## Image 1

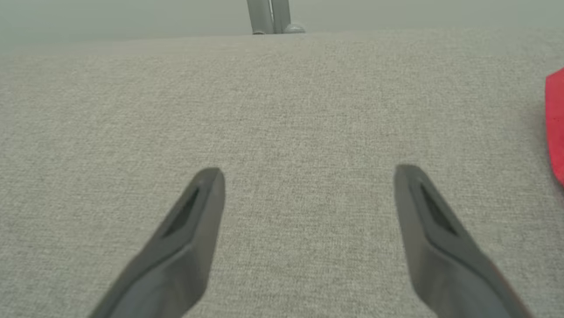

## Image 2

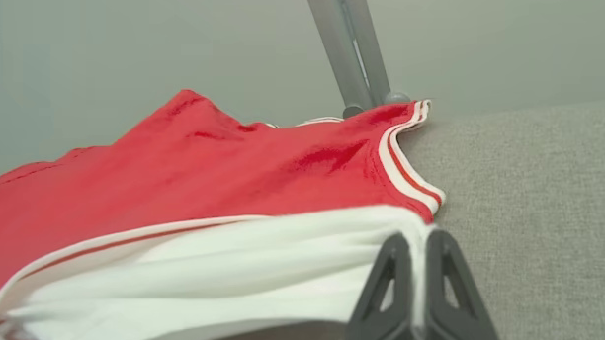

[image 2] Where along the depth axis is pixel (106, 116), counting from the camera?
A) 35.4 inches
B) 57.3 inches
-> A)
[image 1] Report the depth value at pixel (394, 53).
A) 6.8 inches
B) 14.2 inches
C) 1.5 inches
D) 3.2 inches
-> B)
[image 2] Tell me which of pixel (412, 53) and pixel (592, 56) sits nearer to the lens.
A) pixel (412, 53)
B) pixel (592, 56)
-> B)
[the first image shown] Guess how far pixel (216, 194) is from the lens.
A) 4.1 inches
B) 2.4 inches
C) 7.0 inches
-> A)
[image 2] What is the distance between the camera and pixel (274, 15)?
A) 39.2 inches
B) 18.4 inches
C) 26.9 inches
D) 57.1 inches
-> C)
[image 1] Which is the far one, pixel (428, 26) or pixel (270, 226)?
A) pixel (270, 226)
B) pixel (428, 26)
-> B)
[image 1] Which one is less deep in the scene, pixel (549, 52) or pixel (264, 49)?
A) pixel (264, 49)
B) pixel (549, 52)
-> B)
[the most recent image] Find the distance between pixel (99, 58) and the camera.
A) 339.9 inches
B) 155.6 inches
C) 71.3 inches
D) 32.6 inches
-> D)
